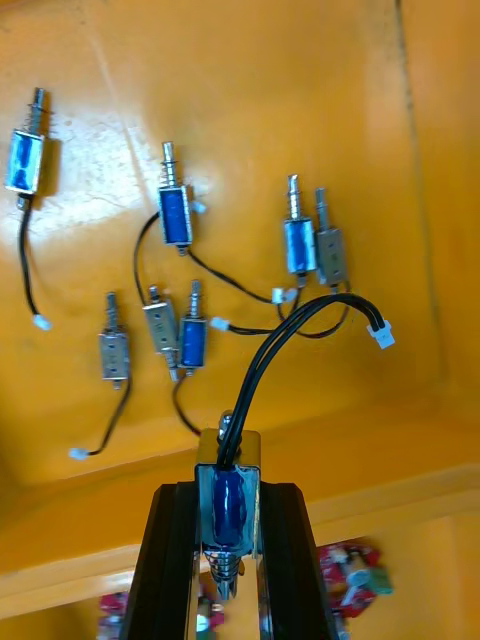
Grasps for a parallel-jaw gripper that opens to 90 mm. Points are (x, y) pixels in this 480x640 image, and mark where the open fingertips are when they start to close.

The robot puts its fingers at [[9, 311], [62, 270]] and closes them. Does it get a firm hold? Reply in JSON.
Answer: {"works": true}

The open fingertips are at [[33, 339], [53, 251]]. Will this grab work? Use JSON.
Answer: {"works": true}

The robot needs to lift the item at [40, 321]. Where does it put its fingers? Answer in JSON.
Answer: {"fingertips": [[23, 310], [56, 280]]}

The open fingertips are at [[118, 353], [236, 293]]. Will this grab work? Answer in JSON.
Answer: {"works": false, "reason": "blocked"}

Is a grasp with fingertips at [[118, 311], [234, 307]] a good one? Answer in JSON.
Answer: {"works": true}

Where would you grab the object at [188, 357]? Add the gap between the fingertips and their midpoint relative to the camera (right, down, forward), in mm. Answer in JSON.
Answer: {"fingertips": [[125, 303], [228, 352]], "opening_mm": 68, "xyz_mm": [-32, 11, 237]}

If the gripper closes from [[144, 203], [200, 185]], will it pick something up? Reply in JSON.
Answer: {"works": true}

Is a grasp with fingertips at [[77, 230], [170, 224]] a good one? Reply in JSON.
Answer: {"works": false, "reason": "finger_hits_object"}

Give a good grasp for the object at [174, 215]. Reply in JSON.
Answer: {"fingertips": [[141, 204], [209, 198]]}

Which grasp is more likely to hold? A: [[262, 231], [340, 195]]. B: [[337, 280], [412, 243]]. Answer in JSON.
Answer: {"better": "A", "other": "finger_hits_object"}

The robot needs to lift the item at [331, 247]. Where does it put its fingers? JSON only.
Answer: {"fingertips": [[267, 240], [356, 245]]}

